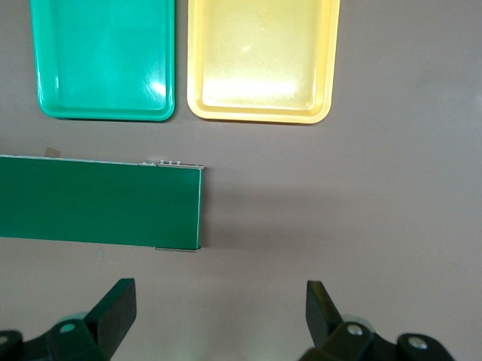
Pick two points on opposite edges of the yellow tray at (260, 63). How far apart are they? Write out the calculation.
Real size ≈ 26.7 cm
Edges: (188, 60), (335, 62)
Size in pixels = √((335 − 188)² + (62 − 60)²) = 147 px
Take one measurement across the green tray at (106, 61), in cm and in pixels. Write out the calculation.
Real size ≈ 25.3 cm
Edges: (35, 60), (175, 60)
Size in pixels = 175 − 35 = 140 px
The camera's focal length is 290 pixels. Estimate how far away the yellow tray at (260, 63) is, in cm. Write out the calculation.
Distance = focal length × real size / size in pixels = 290 × 26.7 / 147 = 52.7 cm
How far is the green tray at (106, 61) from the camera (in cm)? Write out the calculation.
Distance = focal length × real size / size in pixels = 290 × 25.3 / 140 = 52.4 cm
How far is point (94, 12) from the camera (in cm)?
53.1
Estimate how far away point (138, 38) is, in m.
0.538
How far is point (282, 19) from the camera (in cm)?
53.3
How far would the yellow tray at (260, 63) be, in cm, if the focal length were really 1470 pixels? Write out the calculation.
Distance = focal length × real size / size in pixels = 1470 × 26.7 / 147 = 267.0 cm
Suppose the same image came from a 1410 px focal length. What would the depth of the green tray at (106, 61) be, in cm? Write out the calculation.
Distance = focal length × real size / size in pixels = 1410 × 25.3 / 140 = 254.8 cm
